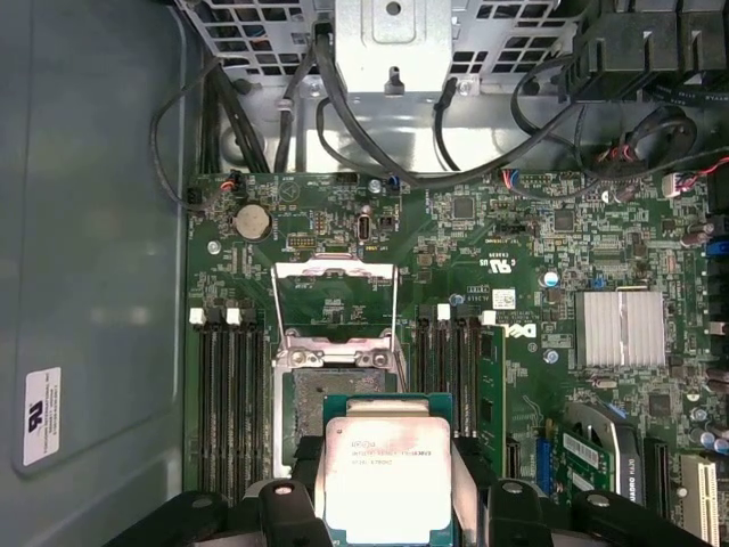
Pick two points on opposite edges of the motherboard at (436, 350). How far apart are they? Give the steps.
True size ≈ 30.3 cm
Opposite edges: (185, 343), (714, 358)
Size in pixels = √((714 − 185)² + (358 − 343)²) = 529 px
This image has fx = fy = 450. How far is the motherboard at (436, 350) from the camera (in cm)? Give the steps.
Depth = focal length × true size / size in pixels = 450 × 30.3 / 529 = 25.8 cm
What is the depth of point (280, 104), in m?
0.28
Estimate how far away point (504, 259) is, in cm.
26.1
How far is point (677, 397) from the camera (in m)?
0.25
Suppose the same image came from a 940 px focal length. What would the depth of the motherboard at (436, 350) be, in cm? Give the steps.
Depth = focal length × true size / size in pixels = 940 × 30.3 / 529 = 53.8 cm
